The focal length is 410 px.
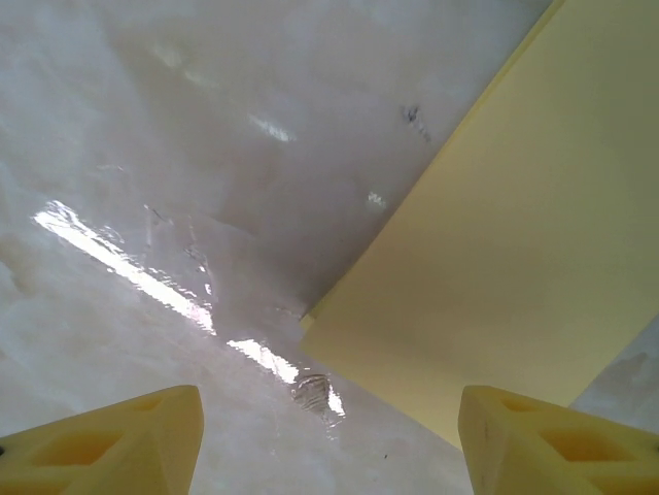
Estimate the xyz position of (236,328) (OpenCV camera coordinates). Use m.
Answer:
(-0.030, 0.025, 0.132)

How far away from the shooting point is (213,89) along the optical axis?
116 mm

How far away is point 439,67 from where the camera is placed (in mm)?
117

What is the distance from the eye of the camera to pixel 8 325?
0.13 m

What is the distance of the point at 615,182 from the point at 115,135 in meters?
0.15

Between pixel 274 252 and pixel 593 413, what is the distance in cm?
12.7

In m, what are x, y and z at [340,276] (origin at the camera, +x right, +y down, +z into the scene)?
(0.003, 0.008, 0.129)

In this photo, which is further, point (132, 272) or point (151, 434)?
point (132, 272)

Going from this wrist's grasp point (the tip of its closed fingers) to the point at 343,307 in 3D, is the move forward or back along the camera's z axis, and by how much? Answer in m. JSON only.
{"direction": "forward", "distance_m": 0.038}

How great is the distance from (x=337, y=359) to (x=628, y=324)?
100mm

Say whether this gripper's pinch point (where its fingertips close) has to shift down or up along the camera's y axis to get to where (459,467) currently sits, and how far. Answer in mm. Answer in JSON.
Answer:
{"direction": "down", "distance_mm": 43}

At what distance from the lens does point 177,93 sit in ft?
0.38

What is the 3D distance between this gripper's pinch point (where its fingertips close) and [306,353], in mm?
42

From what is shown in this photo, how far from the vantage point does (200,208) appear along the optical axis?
0.403 ft

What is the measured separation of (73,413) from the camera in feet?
0.45

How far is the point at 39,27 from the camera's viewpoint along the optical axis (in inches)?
4.38

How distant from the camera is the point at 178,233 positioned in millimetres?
124

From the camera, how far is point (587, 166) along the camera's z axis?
4.92 inches

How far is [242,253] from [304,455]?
7.5cm

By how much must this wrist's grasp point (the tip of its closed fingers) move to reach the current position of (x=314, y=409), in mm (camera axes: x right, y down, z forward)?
(-6, 19, 45)

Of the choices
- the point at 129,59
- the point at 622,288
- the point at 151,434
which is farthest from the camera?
the point at 622,288

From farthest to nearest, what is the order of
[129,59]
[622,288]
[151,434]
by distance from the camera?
[622,288], [129,59], [151,434]

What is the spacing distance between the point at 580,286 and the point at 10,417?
0.20 metres

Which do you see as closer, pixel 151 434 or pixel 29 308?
pixel 151 434

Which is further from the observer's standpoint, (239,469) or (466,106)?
(239,469)

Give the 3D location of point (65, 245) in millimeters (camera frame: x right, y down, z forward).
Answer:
(-82, -2, 124)

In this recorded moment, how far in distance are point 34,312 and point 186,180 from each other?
0.07 metres
